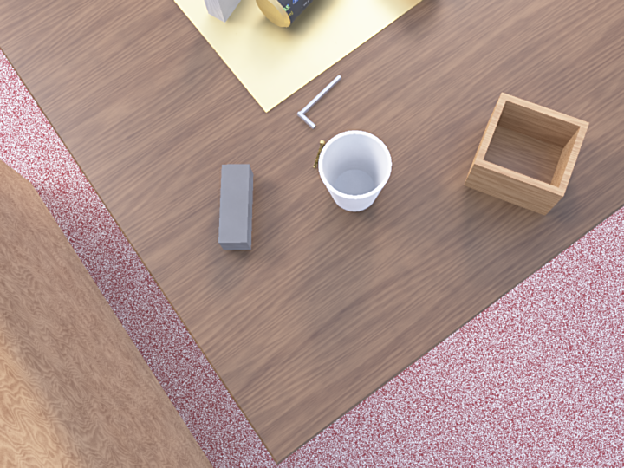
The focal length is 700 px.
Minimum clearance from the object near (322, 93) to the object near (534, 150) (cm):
17
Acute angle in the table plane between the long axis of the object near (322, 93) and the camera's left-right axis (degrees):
45
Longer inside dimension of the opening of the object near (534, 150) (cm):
8
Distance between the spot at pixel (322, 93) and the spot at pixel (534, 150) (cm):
24
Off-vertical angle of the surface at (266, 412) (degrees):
90
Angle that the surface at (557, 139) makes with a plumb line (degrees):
0
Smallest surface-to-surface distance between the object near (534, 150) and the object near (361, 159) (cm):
9
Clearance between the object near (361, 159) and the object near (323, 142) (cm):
2
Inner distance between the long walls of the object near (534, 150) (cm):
7
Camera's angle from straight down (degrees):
15
